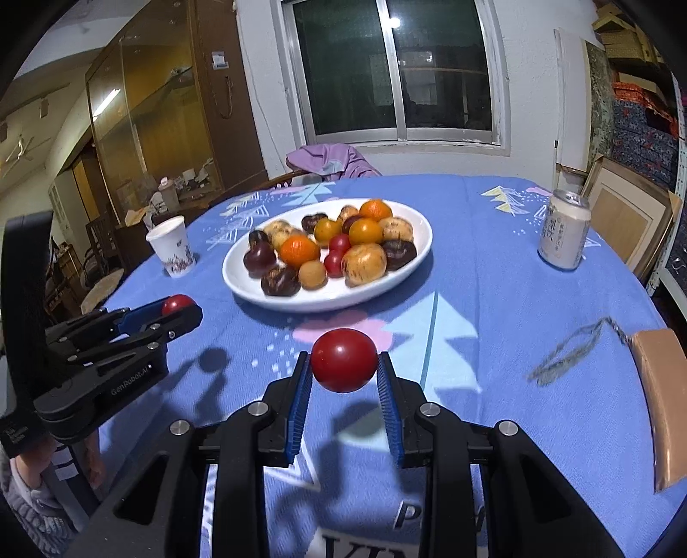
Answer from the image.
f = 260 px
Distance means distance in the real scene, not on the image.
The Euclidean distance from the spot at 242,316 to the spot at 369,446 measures 19.2 cm.
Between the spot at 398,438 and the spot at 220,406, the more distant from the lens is the spot at 220,406.
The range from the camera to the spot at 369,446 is 15.2 cm.
